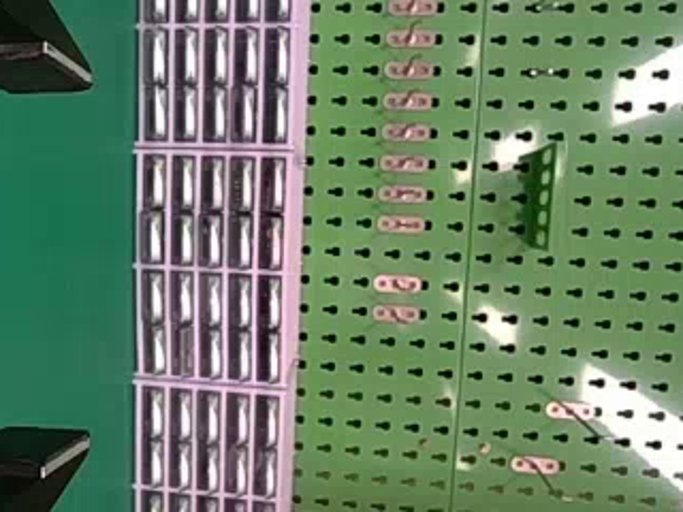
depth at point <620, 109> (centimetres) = 75.5
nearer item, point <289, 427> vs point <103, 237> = point <103, 237>
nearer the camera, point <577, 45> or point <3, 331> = point <3, 331>
